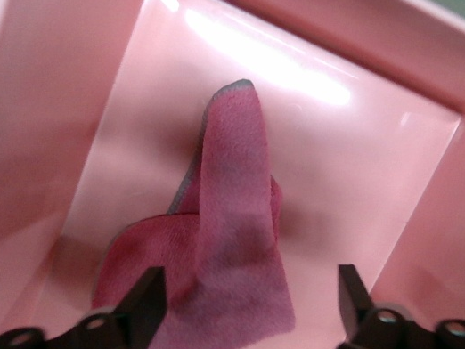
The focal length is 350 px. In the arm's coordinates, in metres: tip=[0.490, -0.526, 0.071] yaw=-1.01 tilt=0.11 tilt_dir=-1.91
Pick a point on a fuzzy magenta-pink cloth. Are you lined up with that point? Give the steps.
Fuzzy magenta-pink cloth: at (229, 238)
Where the gripper would land: (252, 259)
Gap right in the image ≈ -0.012 m
Gap up in the image ≈ 0.011 m
Image right, in the arm's axes = (cos(yaw), sin(yaw)) = (cos(-1.01), sin(-1.01)) = (0.532, -0.847)
Image up, in the arm's axes = (-sin(yaw), cos(yaw)) = (0.847, 0.532)
Move = gap right × image right + gap up × image up = -0.012 × (0.532, -0.847) + 0.011 × (0.847, 0.532) = (0.003, 0.016) m
Goal = tip + move = (0.490, -0.526) + (0.003, 0.016) = (0.493, -0.510) m
Distance to move = √(0.003² + 0.016²) = 0.016 m
Lined up (within 0.02 m)? 0.016 < 0.02, so yes
